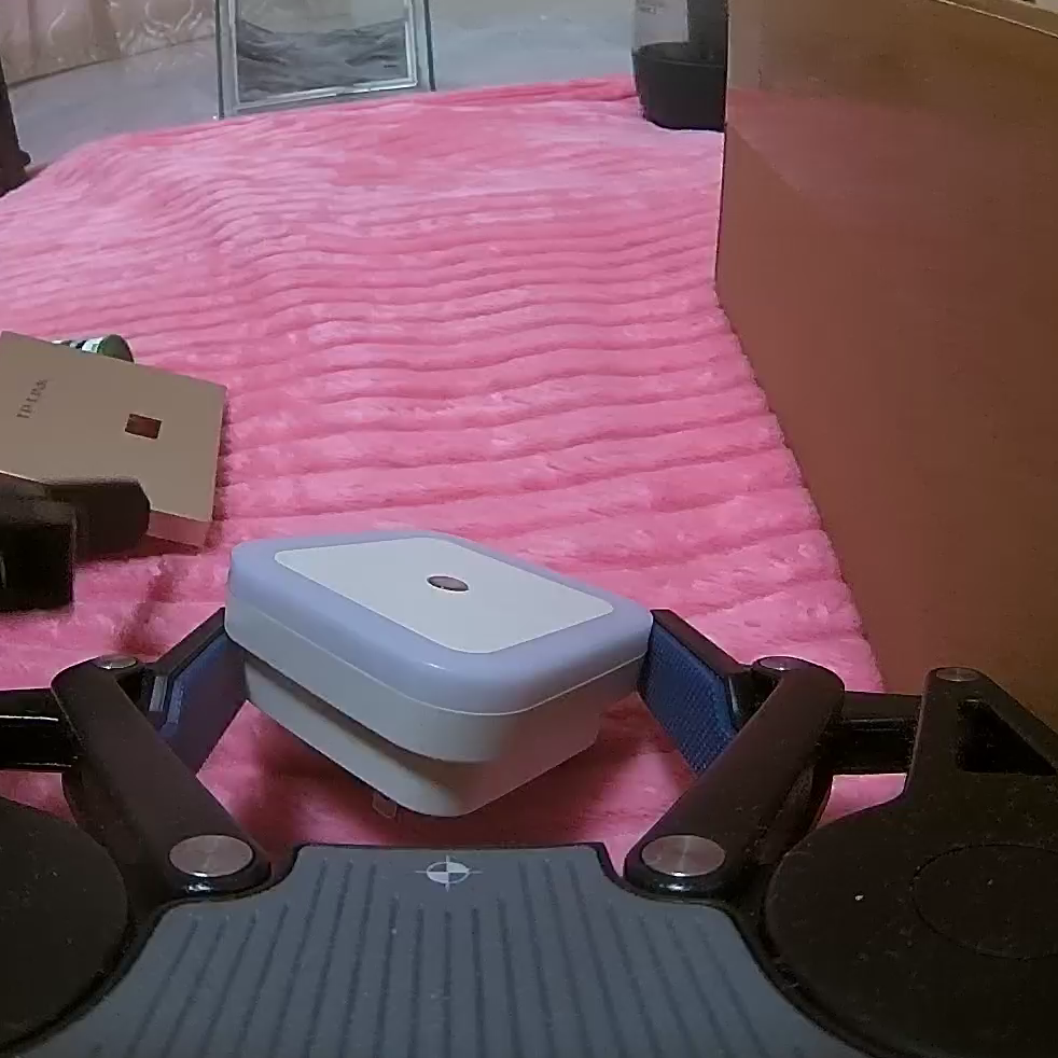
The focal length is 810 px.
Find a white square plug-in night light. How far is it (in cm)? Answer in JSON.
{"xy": [437, 655], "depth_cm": 10.0}
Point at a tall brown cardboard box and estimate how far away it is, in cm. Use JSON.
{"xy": [987, 331], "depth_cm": 10.3}
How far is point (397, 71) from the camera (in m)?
0.70
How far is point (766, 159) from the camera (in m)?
0.21
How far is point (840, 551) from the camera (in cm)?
17.2
